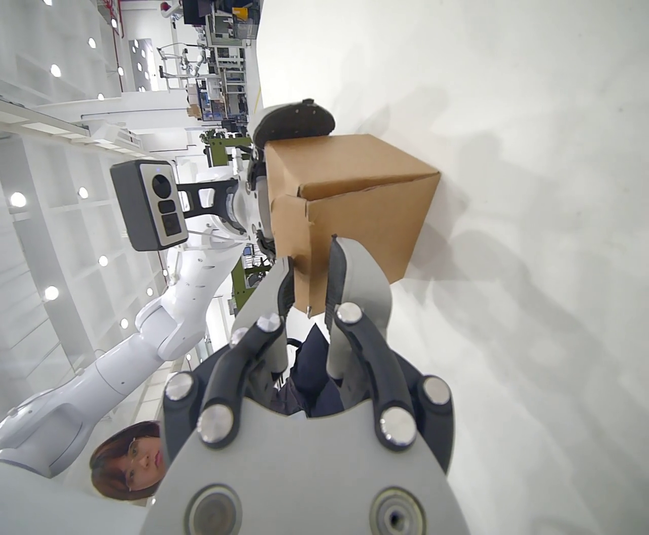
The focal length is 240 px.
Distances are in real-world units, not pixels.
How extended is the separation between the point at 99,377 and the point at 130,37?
278.96 inches

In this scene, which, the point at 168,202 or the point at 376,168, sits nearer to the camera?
the point at 376,168

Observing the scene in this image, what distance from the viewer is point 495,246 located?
10.4 centimetres

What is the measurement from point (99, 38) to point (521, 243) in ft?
23.470

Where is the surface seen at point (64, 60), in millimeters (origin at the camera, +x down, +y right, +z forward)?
(-3418, -4335, 3694)

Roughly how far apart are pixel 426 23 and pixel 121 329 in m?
6.372

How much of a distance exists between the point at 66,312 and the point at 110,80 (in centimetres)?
454.0

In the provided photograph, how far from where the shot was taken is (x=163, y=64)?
4.528 meters

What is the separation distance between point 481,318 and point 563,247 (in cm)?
5.2

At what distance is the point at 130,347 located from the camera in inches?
17.33

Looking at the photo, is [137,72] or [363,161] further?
[137,72]

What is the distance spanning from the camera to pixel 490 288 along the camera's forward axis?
11.0cm

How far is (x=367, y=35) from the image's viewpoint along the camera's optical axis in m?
0.159

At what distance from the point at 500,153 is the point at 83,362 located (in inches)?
224.45

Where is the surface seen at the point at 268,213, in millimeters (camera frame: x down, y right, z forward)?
(-38, -40, 211)

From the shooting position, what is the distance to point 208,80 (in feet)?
14.451

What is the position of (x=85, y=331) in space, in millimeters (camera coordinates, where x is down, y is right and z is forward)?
(1250, -3838, 3878)

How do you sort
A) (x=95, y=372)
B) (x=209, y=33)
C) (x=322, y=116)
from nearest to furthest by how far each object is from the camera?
(x=322, y=116), (x=95, y=372), (x=209, y=33)

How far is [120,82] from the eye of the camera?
4.698 meters

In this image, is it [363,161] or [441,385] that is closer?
[441,385]

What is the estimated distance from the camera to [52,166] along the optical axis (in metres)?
3.788

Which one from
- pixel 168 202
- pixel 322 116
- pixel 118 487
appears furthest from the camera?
pixel 118 487

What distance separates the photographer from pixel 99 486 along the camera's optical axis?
0.554m
